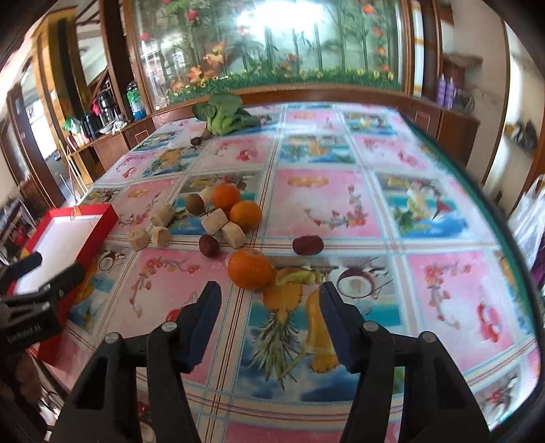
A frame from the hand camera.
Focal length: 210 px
At what distance from the camera does the brown kiwi-looking fruit at pixel 195,203 appear (inches)? Just the number. Answer: 9.1
At what distance from the camera does the spot at 265,76 appear (inches)? Just the number. Answer: 39.9
At what distance from the camera does the dark date at pixel 208,246 appear (inches)? Just the number. Answer: 7.3
At what distance from the camera does the spot at 398,377 appear (inches)? Just the number. Answer: 3.8
At what distance from the camera does the spot at 165,243 appear (inches)? Just the number. Answer: 8.2
At what distance from the camera does the spot at 160,196 appear (inches)? Just the number. Answer: 11.3
From where this photo was taken, how far away is the spot at 135,214 (inches)? Just the number. Answer: 10.4
Distance of the spot at 245,308 from the lens (inches)? Just the number. Answer: 6.1
